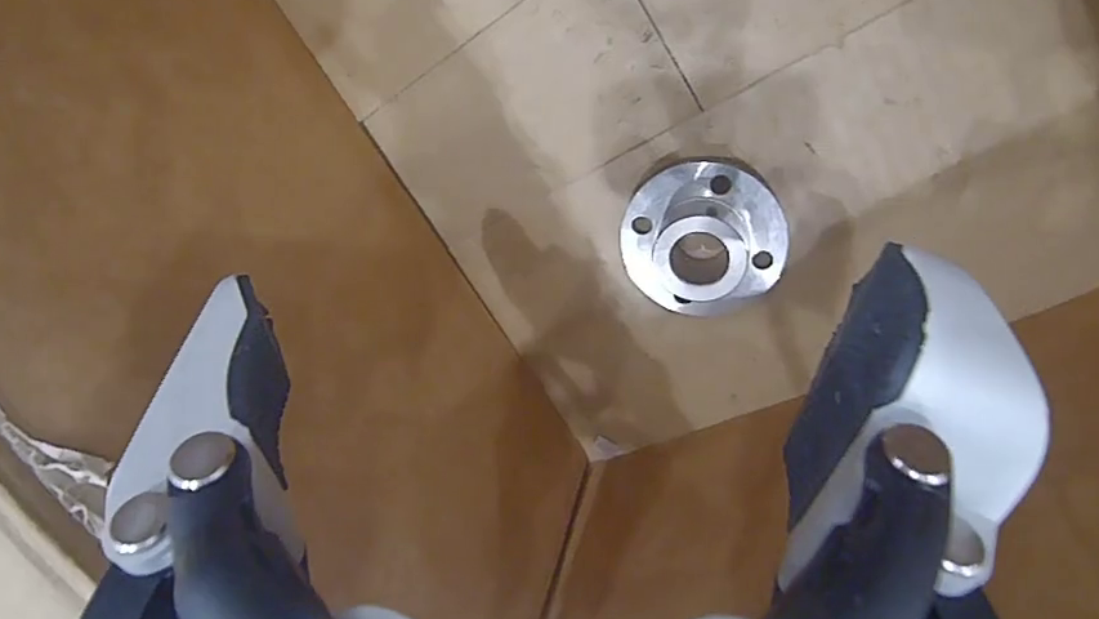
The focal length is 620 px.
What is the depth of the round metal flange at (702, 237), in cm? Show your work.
Actual size ≈ 5.6 cm
Edges: (620, 237), (787, 237)
Size in pixels = 787 - 620 = 167 px
Depth = focal length · actual size / size in pixels = 620 · 5.6 / 167 = 20.8 cm
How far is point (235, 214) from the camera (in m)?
0.172
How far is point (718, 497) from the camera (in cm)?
21.6
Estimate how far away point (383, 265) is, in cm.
21.4
